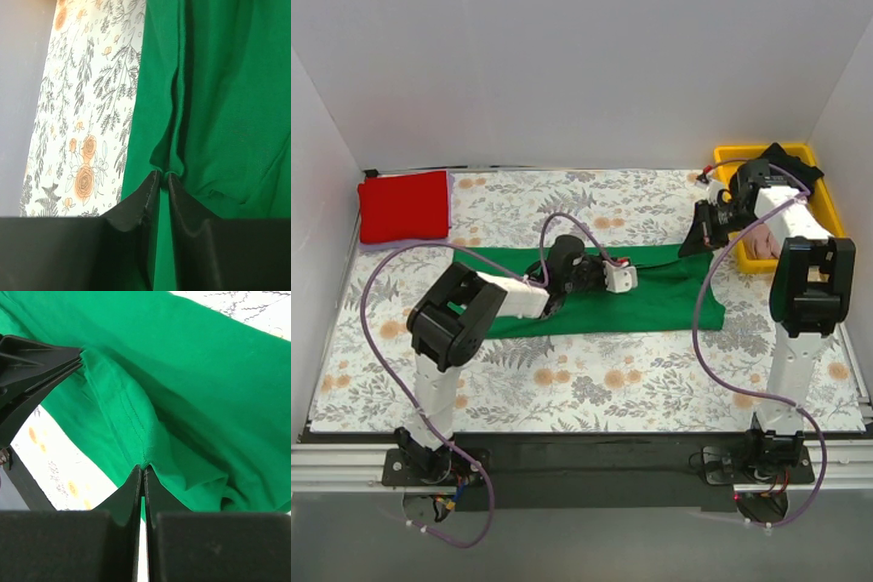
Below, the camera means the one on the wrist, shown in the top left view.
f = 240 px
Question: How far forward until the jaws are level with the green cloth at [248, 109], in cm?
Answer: 3.3 cm

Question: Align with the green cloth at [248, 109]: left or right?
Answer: right

